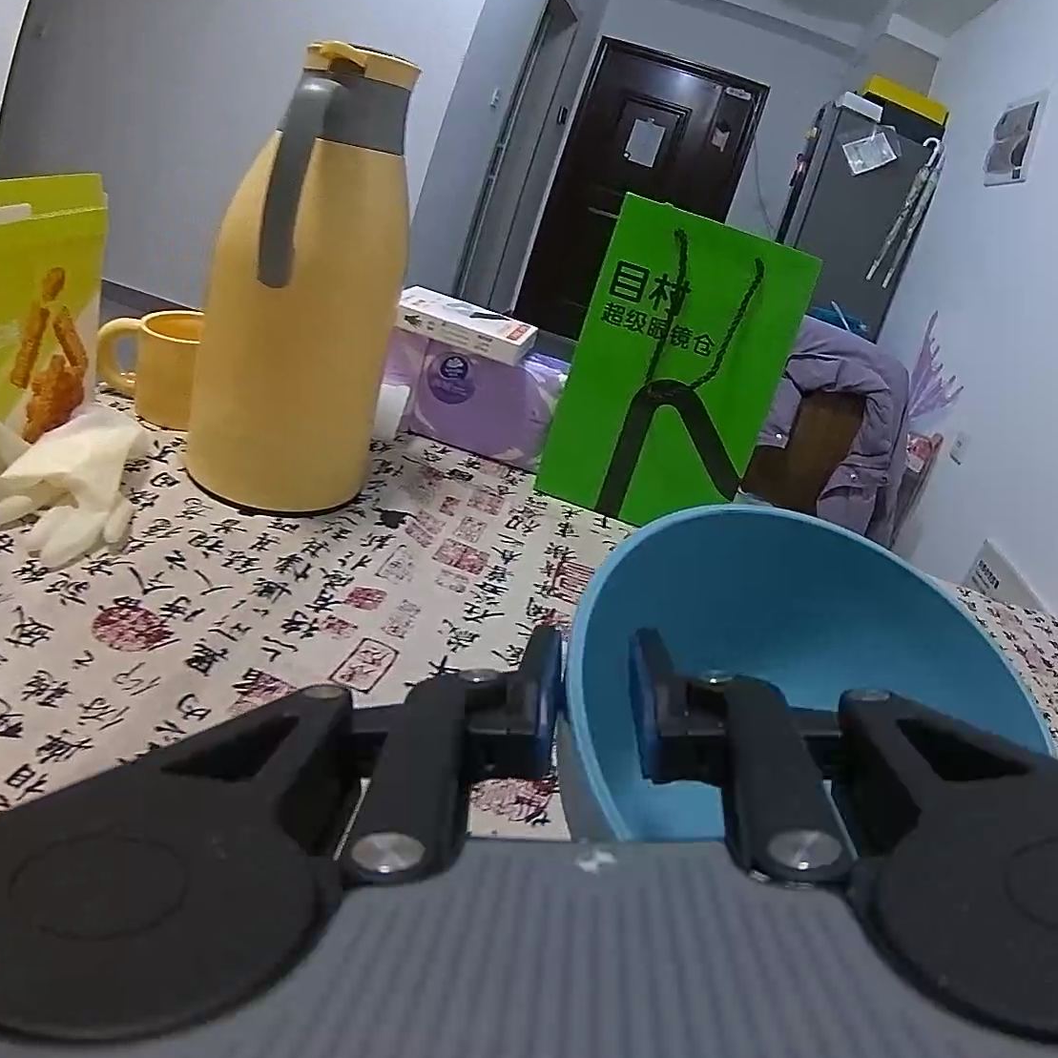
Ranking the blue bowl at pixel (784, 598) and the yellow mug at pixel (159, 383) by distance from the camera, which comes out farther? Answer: The yellow mug.
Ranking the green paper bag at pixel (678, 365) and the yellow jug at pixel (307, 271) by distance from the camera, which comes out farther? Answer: The green paper bag.
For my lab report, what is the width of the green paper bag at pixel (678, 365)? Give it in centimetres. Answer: 17 centimetres.
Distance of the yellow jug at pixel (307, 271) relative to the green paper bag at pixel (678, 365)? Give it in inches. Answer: 13 inches.
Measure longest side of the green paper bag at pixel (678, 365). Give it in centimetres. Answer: 28 centimetres.
